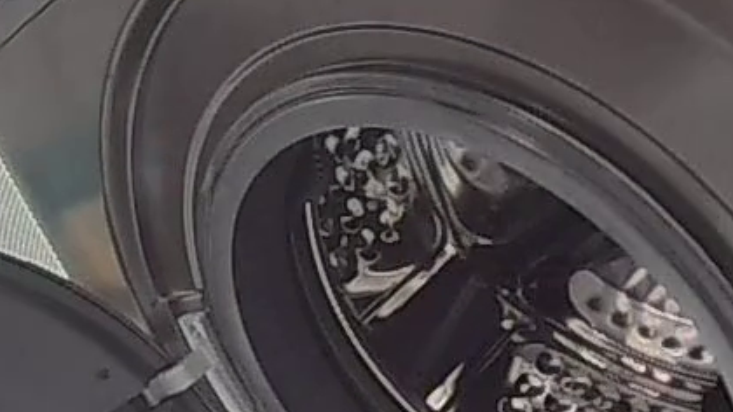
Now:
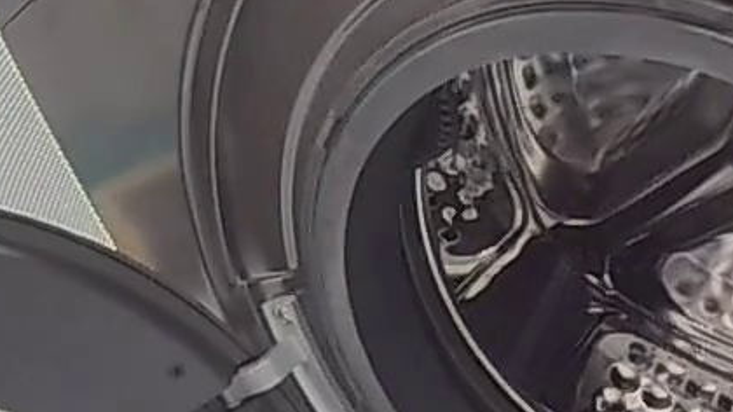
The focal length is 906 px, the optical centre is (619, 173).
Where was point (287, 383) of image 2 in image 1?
[199, 385]
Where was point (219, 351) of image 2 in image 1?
[140, 358]
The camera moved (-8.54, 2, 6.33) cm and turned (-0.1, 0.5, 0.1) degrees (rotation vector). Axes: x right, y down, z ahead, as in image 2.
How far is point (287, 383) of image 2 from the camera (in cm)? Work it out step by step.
In image 1: (199, 385)
Lens distortion: too large to triangulate
Depth ≈ 44.2 cm
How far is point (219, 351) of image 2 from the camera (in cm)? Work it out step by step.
In image 1: (140, 358)
Lens distortion: too large to triangulate
Depth ≈ 41.1 cm
